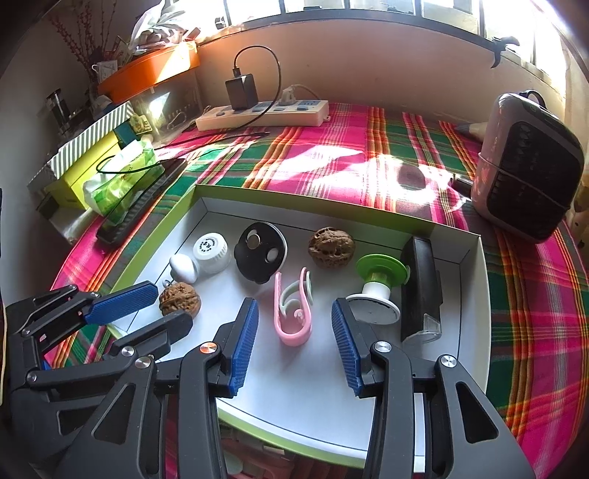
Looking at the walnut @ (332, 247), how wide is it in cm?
3.0
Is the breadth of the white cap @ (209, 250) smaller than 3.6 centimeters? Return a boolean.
true
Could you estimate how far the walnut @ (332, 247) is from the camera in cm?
14.0
